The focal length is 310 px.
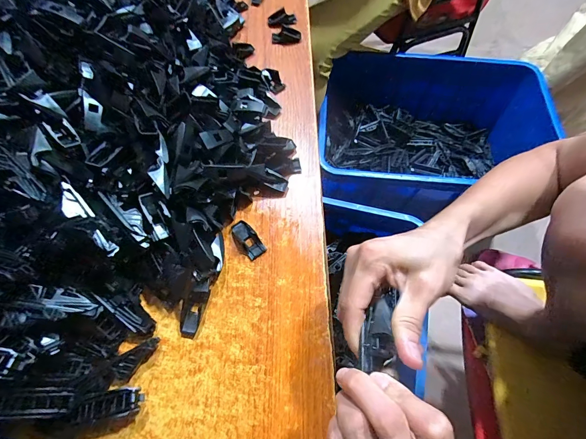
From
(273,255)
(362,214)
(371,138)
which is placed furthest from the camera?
(371,138)

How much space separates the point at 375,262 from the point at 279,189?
0.509ft

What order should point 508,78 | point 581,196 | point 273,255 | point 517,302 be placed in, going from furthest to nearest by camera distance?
1. point 508,78
2. point 517,302
3. point 273,255
4. point 581,196

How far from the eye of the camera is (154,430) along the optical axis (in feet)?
0.81

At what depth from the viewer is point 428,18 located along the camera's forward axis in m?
0.88

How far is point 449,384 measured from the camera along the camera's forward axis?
770 millimetres

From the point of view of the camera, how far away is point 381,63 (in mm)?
899

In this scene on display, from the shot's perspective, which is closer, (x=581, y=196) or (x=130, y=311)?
(x=581, y=196)

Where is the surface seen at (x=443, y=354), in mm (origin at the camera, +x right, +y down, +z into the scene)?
(401, 360, 828)

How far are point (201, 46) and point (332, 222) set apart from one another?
45.4 cm

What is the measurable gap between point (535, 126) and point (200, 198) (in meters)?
1.15

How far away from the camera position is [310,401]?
25.6 cm

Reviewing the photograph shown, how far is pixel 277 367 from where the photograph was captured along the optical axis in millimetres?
268

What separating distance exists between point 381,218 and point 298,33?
39.2 cm

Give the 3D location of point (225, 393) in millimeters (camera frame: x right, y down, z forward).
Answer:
(-56, 145, 258)

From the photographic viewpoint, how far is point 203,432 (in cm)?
24.6

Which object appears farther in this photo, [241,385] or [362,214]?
[362,214]

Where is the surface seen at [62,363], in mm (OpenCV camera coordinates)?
(-182, 114, 245)

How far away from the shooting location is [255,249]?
12.23 inches

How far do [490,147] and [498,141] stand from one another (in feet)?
0.10

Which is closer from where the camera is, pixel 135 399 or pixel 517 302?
pixel 135 399

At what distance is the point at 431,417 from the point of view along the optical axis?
161 mm

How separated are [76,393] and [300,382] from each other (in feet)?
0.56
